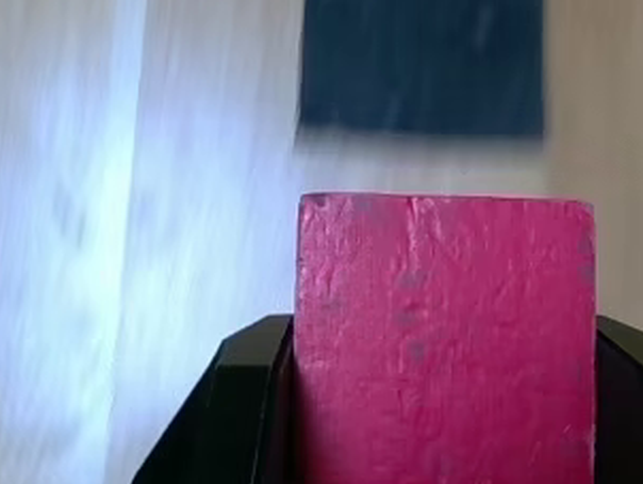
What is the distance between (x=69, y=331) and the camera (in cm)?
15.6

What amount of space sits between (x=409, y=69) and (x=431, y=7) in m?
0.014

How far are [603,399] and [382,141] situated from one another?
0.072 meters

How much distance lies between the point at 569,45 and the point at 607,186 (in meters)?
0.030

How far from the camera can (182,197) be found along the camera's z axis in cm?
16.2

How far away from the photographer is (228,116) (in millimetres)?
166

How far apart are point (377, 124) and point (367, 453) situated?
75mm

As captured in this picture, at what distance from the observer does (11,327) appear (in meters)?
0.157

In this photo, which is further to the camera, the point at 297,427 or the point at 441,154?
the point at 441,154

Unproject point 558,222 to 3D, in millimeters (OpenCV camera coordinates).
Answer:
(32, -3, 111)

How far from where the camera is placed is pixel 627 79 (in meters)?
0.164

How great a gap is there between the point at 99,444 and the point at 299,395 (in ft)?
0.185

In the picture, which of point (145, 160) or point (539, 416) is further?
point (145, 160)

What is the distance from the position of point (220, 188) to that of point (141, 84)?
0.027 m

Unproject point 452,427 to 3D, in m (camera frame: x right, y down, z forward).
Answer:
(0.017, 0.024, 0.107)

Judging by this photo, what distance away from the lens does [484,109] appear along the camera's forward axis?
0.536ft

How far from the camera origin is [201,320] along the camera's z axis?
0.155 m

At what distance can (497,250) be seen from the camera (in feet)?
0.364

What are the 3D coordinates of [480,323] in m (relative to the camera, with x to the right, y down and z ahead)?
(0.021, 0.011, 0.110)

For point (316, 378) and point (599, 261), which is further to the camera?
point (599, 261)

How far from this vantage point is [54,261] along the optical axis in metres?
0.160
